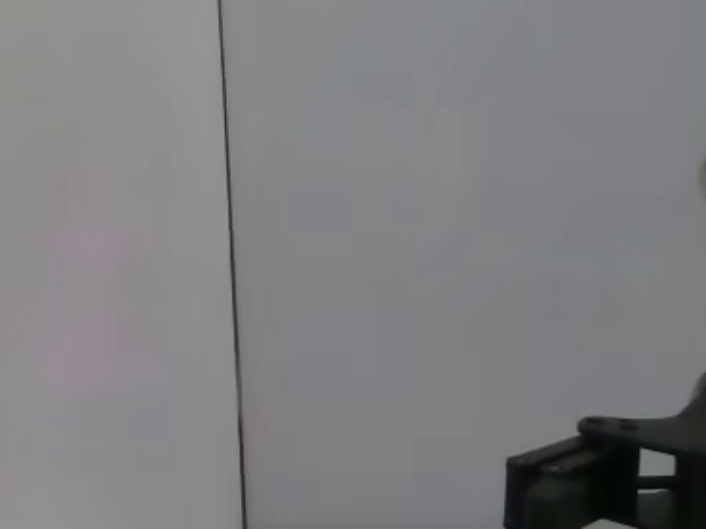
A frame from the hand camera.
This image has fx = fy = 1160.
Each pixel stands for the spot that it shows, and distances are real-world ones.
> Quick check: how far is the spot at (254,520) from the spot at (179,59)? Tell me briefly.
Straight line: 14.6 inches.
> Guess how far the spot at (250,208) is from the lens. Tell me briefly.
The camera is 36.6 inches from the spot at (250,208).
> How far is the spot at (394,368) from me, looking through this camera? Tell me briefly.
I'd estimate 35.5 inches.
